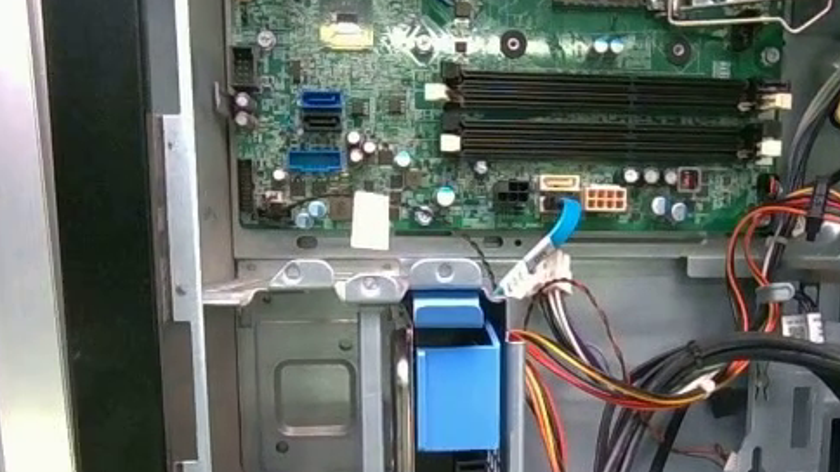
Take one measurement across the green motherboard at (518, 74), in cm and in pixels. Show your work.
Real span ≈ 24.4 cm
Endpoints: (229, 74), (778, 74)
Apparent span = 778 - 229 = 549 px
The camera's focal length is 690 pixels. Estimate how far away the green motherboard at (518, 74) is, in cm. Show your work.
Depth = focal length × real span / apparent span = 690 × 24.4 / 549 = 30.7 cm
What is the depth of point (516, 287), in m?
0.263
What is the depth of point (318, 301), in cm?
31.9
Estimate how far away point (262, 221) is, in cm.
29.9
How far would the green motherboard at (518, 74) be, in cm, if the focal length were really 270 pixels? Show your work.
Depth = focal length × real span / apparent span = 270 × 24.4 / 549 = 12.0 cm
